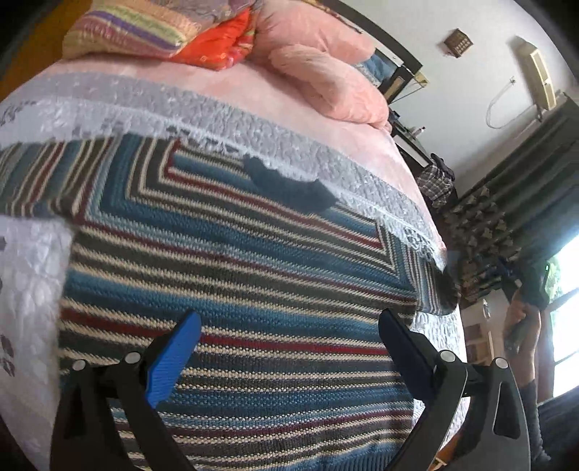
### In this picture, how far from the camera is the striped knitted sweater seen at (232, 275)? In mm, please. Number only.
254

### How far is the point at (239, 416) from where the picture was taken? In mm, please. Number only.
169

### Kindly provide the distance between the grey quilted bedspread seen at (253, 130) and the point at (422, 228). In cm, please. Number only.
61

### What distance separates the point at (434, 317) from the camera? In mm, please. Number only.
451

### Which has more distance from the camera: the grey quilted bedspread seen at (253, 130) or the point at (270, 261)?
grey quilted bedspread seen at (253, 130)

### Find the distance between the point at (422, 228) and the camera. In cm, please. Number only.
67

